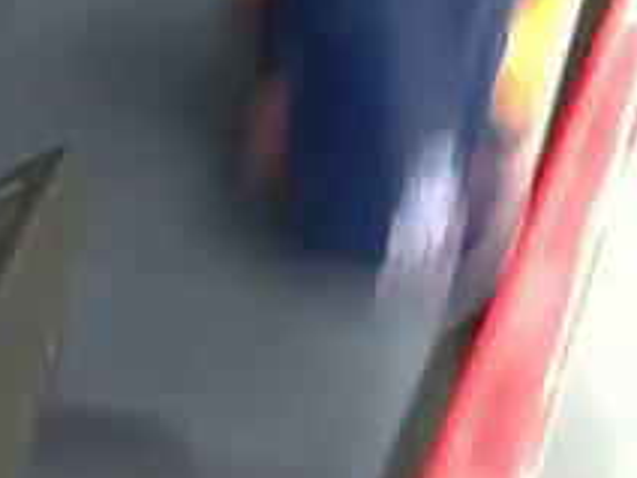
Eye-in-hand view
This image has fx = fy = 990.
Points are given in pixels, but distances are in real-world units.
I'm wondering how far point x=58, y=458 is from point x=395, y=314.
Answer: 0.07 m
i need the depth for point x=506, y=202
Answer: 0.22 m
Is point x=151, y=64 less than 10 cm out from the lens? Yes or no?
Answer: No
